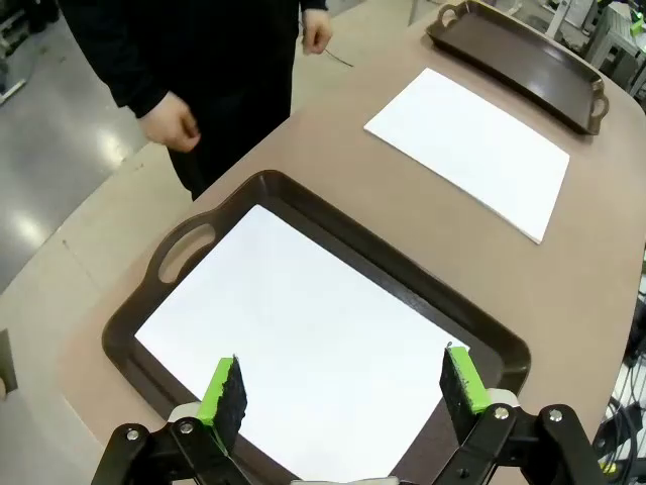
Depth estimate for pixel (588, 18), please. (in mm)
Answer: about 2519 mm
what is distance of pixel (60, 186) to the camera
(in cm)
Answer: about 150.6 cm
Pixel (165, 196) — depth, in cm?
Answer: about 152.1 cm
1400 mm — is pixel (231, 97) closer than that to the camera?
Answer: yes
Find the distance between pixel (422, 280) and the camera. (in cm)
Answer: about 39.6 cm
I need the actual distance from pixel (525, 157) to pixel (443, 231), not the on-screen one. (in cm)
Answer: about 22.5 cm
